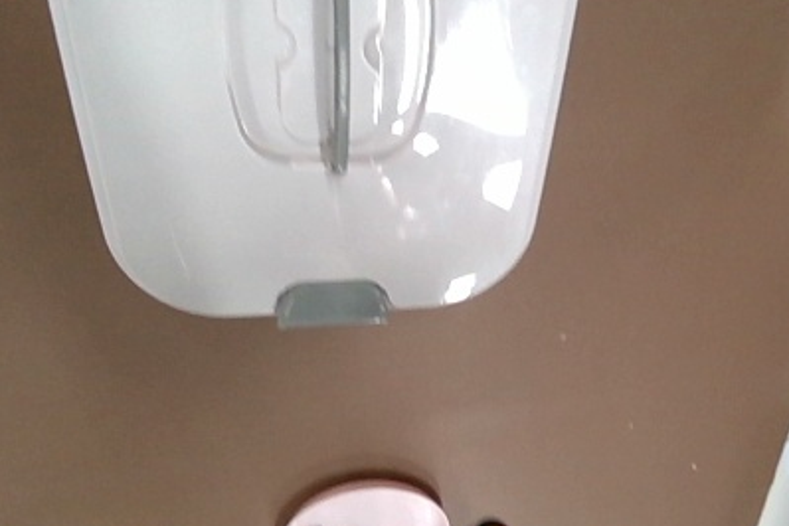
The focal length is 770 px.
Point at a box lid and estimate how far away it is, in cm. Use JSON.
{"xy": [184, 147], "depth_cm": 37.4}
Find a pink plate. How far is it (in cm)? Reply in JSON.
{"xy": [390, 521], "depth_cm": 81.9}
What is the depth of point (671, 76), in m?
0.570
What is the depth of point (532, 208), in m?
0.440
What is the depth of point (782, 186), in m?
0.654
